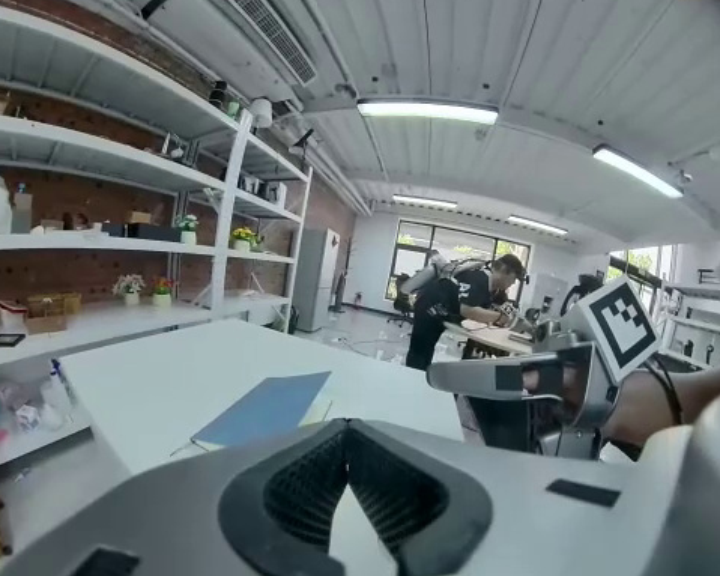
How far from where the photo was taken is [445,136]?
2582 millimetres

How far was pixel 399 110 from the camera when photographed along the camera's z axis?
1767 millimetres

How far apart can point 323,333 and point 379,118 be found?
3065mm

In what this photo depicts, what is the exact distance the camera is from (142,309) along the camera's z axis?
103.8cm

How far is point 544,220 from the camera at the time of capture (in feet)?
12.234

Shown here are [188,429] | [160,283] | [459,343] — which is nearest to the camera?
[188,429]

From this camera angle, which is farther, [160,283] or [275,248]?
[275,248]

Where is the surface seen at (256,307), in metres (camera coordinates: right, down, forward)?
(-0.899, 0.160, 1.835)

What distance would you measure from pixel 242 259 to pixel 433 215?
14.687 feet

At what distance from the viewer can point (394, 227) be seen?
547.6cm

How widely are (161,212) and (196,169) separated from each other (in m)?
0.457

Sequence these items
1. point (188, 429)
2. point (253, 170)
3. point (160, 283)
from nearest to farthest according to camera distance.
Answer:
1. point (188, 429)
2. point (160, 283)
3. point (253, 170)

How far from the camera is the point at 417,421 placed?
0.391m

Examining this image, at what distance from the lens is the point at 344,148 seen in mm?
3386

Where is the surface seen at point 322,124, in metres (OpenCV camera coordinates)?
(-0.478, -2.261, 2.751)

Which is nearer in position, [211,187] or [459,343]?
[211,187]

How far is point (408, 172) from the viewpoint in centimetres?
384.5

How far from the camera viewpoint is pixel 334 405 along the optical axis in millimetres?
402

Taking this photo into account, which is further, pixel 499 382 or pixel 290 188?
pixel 290 188

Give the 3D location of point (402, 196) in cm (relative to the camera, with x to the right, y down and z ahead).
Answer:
(81.4, -176.8, 422.4)

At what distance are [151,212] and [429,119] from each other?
2.947 metres

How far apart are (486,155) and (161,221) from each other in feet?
12.400

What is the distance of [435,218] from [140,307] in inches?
220.11
